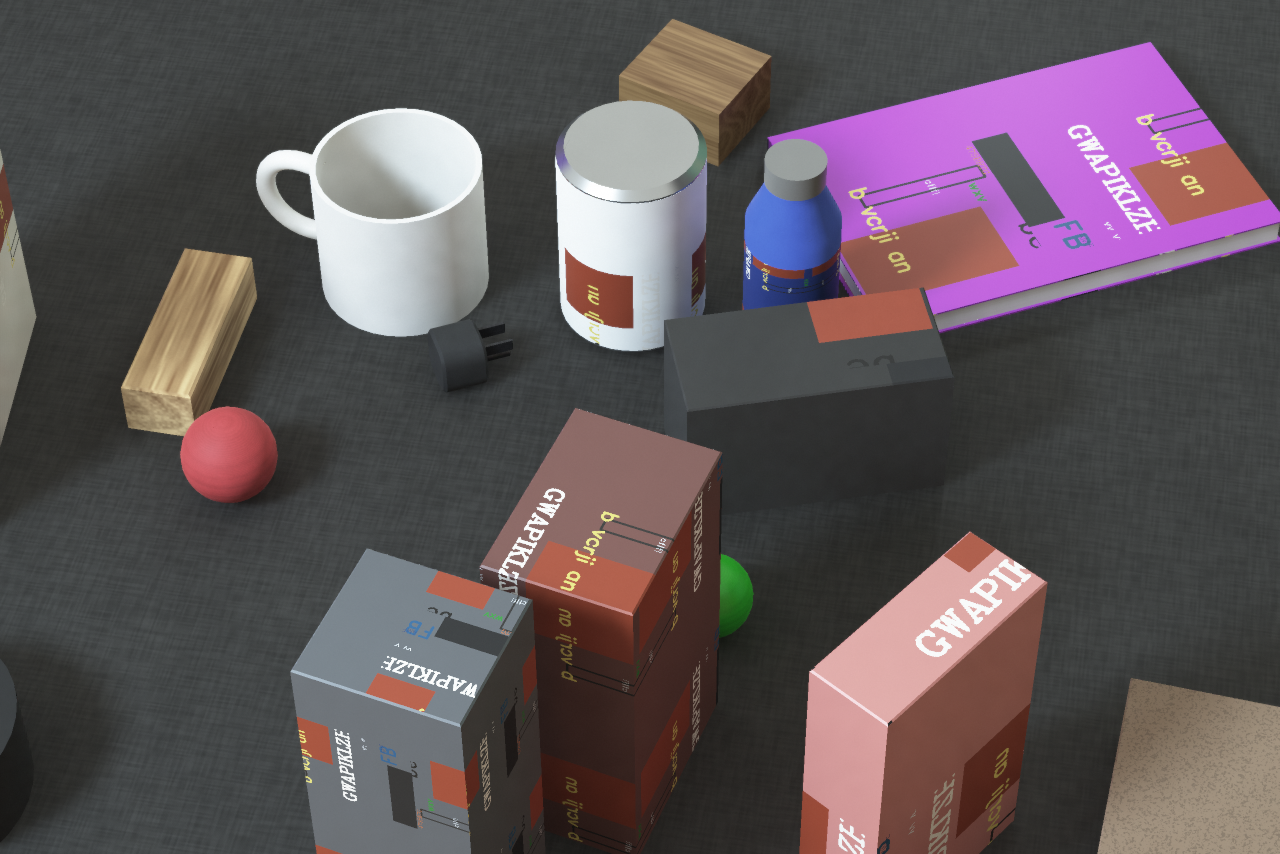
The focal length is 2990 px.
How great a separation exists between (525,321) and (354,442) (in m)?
0.117

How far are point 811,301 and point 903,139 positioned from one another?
205 millimetres

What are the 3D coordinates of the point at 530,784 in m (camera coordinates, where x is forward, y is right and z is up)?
(1.211, -0.044, -0.145)

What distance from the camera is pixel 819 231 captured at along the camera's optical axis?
4.712 feet

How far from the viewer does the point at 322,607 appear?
4.587ft

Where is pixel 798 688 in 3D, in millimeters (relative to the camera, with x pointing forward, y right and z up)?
(1363, 72, -119)

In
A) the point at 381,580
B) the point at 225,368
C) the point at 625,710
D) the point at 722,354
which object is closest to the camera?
the point at 381,580

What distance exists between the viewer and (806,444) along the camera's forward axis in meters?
1.409

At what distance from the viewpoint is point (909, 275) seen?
1.527 m

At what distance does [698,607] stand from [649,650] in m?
0.062

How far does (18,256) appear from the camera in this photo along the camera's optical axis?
149.1 centimetres

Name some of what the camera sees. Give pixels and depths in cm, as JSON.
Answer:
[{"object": "ball", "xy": [229, 454], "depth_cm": 141.1}, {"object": "mug", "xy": [393, 255], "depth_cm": 148.0}]

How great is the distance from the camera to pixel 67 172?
5.277 ft

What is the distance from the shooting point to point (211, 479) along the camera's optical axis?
141.5 centimetres

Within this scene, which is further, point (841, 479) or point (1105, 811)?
point (841, 479)

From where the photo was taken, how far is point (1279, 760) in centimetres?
128.1

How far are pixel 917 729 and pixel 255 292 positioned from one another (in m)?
0.512

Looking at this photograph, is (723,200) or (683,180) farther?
(723,200)
